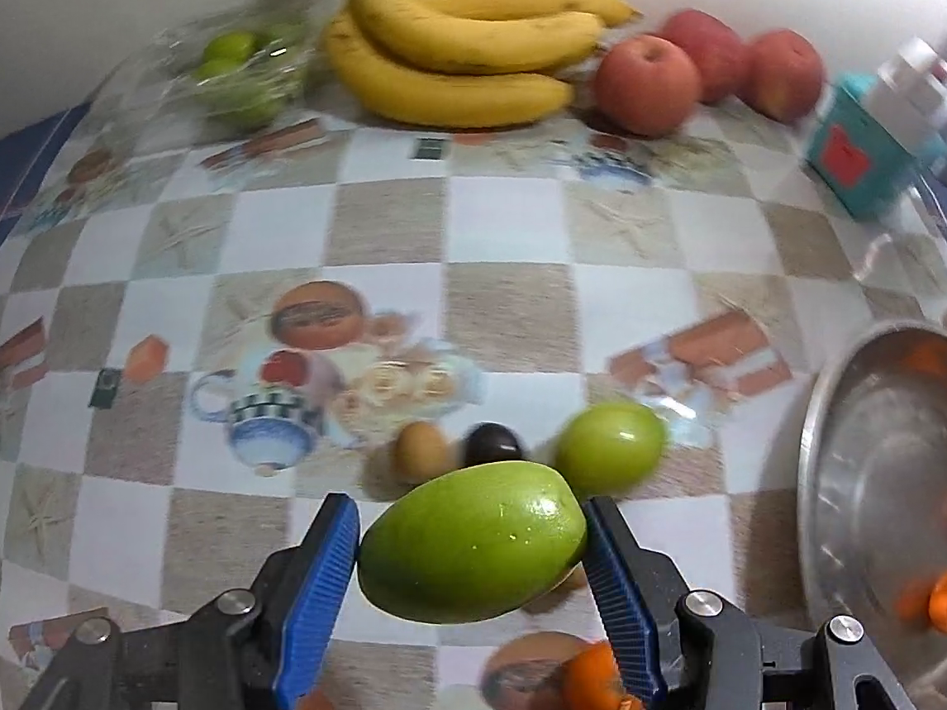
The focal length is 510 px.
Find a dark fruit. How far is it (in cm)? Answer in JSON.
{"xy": [492, 445], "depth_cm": 20.5}
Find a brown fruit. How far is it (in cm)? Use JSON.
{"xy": [418, 449], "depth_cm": 20.2}
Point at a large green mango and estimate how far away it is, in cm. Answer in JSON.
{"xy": [471, 550], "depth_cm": 9.3}
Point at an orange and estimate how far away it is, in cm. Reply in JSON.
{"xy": [592, 679], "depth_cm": 15.6}
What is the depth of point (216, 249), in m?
0.273
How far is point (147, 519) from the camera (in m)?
0.211
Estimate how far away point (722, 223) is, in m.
0.273
